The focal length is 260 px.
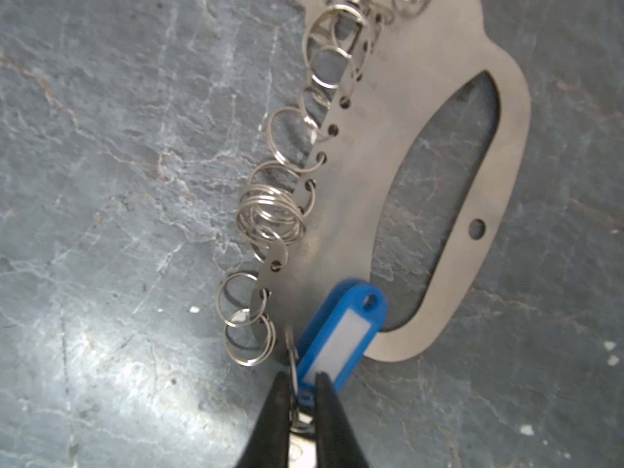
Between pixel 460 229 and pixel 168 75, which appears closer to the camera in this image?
pixel 168 75

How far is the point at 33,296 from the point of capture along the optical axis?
0.087 m

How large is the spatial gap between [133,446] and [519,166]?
185 mm

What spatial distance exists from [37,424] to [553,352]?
210 mm

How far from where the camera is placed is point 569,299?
12.3 cm

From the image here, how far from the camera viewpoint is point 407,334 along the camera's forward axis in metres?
0.110

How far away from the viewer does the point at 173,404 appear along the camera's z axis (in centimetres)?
9.6

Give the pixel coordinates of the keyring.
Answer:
(371,162)

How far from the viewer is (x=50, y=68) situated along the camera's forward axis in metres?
0.084

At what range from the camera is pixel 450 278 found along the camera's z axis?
0.368 ft

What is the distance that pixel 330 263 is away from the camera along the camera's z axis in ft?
0.333

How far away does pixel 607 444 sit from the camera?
13.1 cm

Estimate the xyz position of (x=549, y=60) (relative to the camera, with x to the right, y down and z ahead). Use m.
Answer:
(0.099, -0.068, 0.114)

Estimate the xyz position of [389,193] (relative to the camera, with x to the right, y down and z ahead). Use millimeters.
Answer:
(30, -15, 106)

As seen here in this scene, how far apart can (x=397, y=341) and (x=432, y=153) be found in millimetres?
73

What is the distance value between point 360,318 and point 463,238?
0.054 meters

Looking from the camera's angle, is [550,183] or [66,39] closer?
[66,39]
